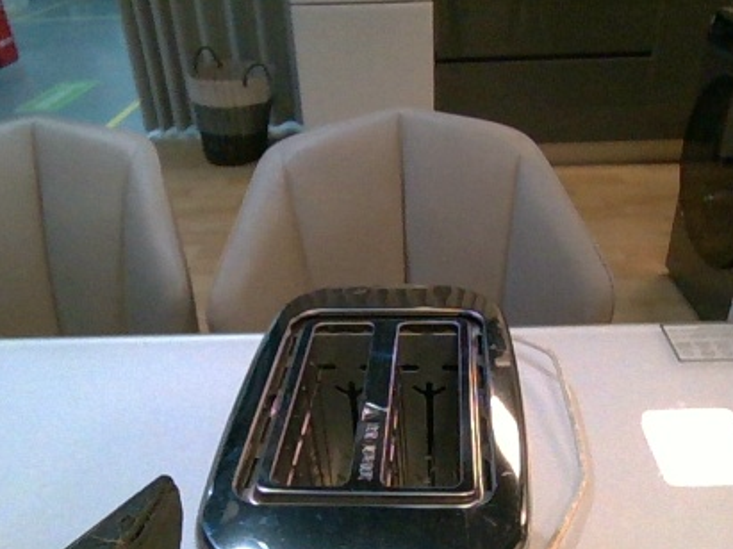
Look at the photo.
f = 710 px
Tell me how much farther the gripper must advance to line up with the toaster. about 14.7 centimeters
I'm aiming for the toaster: left or right from here? left
